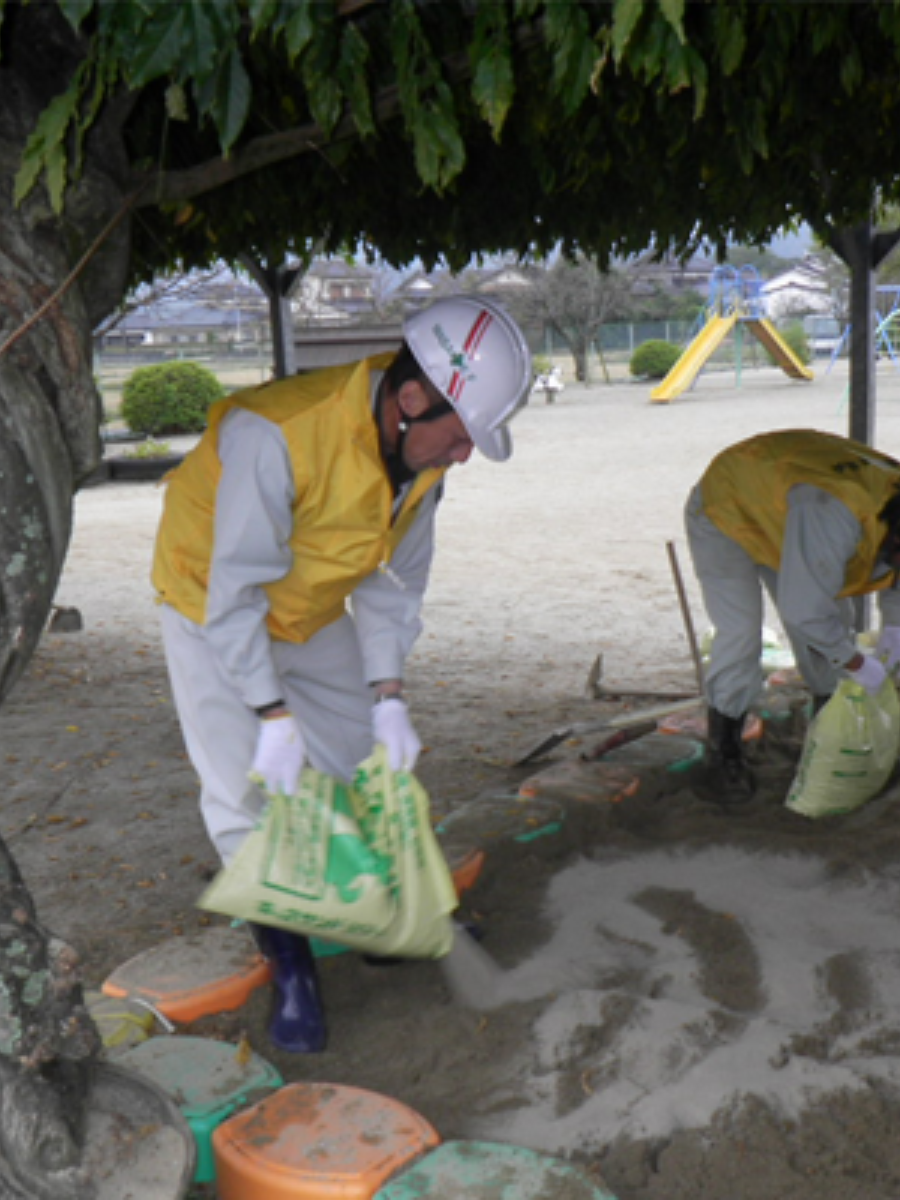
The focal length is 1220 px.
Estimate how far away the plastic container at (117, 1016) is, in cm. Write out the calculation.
Edges: (86, 991), (159, 1028)
True size ≈ 17.9 cm
Apparent size = √((159 - 86)² + (1028 - 991)²) = 82 px
Depth = focal length · true size / apparent size = 1220 · 17.9 / 82 = 266.3 cm
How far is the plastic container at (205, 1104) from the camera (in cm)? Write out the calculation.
Edges: (125, 1049), (212, 1182)
True size ≈ 31.3 cm
Apparent size = √((212 - 125)² + (1182 - 1049)²) = 159 px
Depth = focal length · true size / apparent size = 1220 · 31.3 / 159 = 240.2 cm
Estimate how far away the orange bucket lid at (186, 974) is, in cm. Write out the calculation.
Edges: (101, 992), (256, 944)
True size ≈ 37.7 cm
Apparent size = √((256 - 101)² + (992 - 944)²) = 162 px
Depth = focal length · true size / apparent size = 1220 · 37.7 / 162 = 283.9 cm
